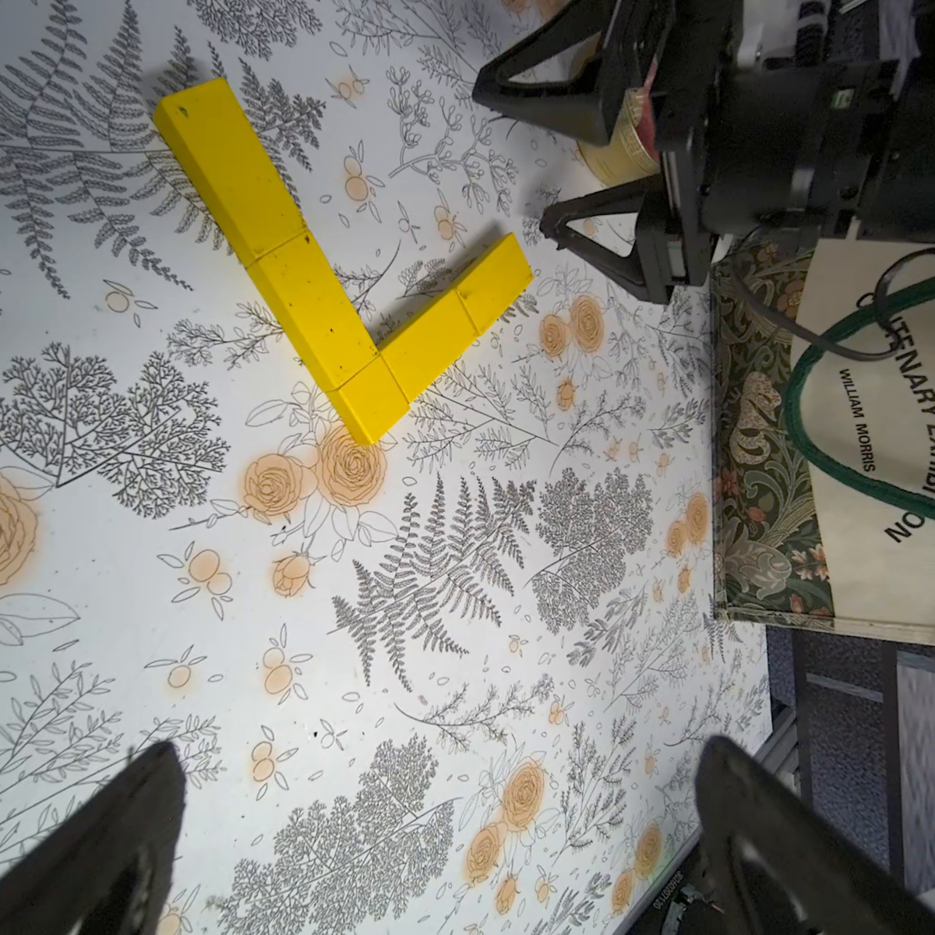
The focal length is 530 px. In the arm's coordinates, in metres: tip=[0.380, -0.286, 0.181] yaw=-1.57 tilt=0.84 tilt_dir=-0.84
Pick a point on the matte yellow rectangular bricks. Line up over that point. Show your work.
Matte yellow rectangular bricks: pixel (326, 308)
Spot straight below the gripper: (189, 614)
Gap right in the picture ≈ 0.049 m
Gap up in the picture ≈ 0.124 m
Picture right, in the arm's axes = (cos(yaw), sin(yaw)) = (cos(-1.57), sin(-1.57)) = (0.001, -1.000)
Picture up, in the arm's axes = (-sin(yaw), cos(yaw)) = (1.000, 0.001)
Move = gap right * picture right + gap up * picture up = 0.049 * (0.001, -1.000) + 0.124 * (1.000, 0.001) = (0.124, -0.049) m
Goal = tip + move = (0.380, -0.286) + (0.124, -0.049) = (0.504, -0.335) m
Length of the move = sqrt(0.124^2 + (-0.049)^2) = 0.133 m
Already lined up (within 0.02 m)? 0.133 >= 0.02, so no
